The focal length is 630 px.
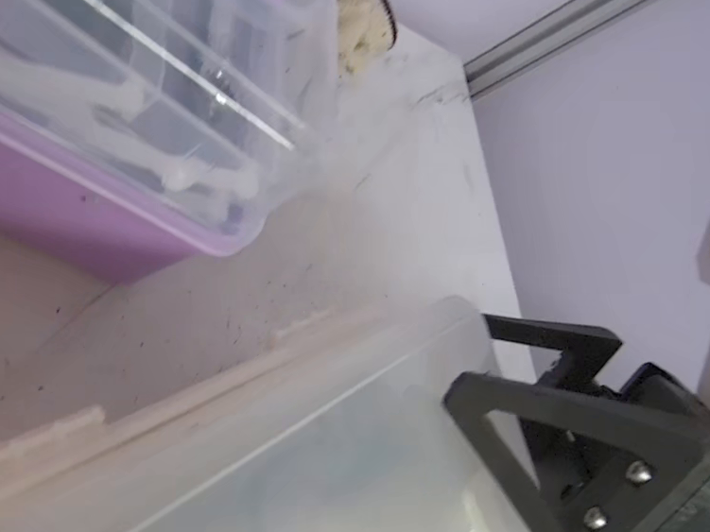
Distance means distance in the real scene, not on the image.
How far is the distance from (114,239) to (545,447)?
0.190 meters

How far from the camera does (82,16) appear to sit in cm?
19.3

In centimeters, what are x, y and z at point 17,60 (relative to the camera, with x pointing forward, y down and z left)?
(17.5, -5.6, 9.7)

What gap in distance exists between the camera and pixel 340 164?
0.507m

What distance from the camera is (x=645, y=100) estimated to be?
0.768m

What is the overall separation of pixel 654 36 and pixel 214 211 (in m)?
0.645

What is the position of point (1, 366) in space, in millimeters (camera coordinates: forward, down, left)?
(232, 37, 144)

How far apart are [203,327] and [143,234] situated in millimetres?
93

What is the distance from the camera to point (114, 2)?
0.203 meters

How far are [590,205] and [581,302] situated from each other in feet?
0.319

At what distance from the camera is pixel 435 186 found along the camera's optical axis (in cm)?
62.8

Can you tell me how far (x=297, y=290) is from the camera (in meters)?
0.414

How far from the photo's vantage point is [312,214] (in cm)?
45.8

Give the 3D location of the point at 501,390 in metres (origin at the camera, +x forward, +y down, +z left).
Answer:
(0.257, 0.046, -0.052)

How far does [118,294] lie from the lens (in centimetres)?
29.2

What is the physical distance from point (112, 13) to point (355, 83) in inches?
14.79

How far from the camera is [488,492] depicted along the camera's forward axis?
0.270 m
